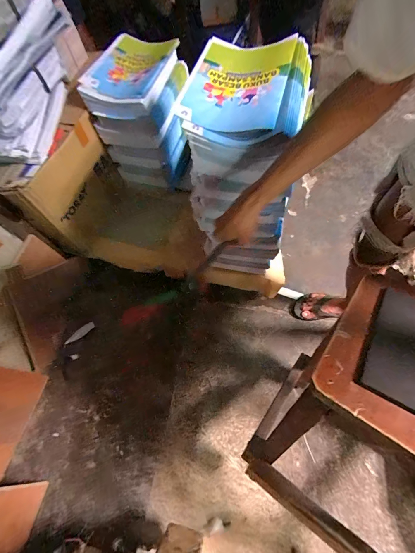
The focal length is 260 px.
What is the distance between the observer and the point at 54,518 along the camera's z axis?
88.2 cm

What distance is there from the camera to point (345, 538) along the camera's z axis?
1.722 ft

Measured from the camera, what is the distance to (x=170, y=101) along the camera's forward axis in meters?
0.95

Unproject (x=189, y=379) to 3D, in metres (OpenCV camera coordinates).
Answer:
(-0.072, 0.399, 1.029)

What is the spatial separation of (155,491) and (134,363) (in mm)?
421

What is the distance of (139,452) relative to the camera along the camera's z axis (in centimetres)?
92.1

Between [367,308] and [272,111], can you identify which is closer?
[367,308]

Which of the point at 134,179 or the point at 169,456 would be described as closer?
the point at 169,456

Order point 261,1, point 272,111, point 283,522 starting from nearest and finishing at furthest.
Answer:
1. point 272,111
2. point 283,522
3. point 261,1

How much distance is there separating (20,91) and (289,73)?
72.5 centimetres

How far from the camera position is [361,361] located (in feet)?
1.32

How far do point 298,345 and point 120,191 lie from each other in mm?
991

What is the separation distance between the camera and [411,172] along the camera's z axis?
480mm

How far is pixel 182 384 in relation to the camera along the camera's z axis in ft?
3.34

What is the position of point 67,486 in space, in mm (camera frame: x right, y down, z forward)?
(-478, 719, 912)

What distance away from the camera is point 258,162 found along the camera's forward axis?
0.56 meters

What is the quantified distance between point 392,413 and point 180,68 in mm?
1233

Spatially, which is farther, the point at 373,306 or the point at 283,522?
the point at 283,522

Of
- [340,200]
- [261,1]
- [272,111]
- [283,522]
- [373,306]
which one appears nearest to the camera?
[373,306]

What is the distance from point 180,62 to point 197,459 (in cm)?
145.4

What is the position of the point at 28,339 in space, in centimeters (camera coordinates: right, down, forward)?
(-69.6, 24.6, 102.8)

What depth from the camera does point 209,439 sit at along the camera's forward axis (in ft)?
3.03

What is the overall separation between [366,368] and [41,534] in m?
1.14
